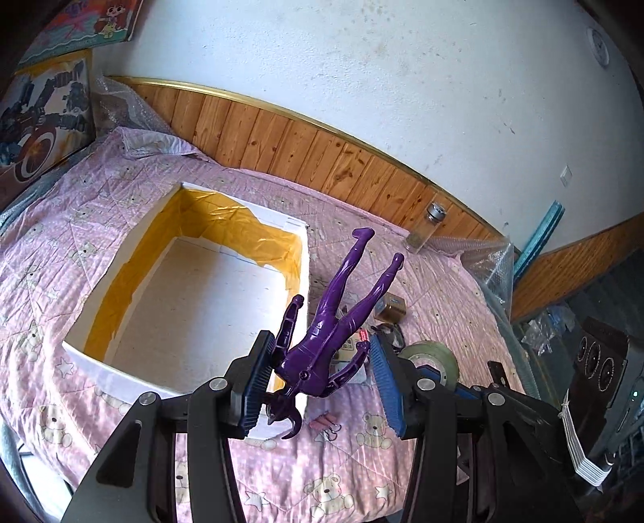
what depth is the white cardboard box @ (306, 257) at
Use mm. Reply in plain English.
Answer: The white cardboard box @ (306, 257) is at a depth of 334 mm.
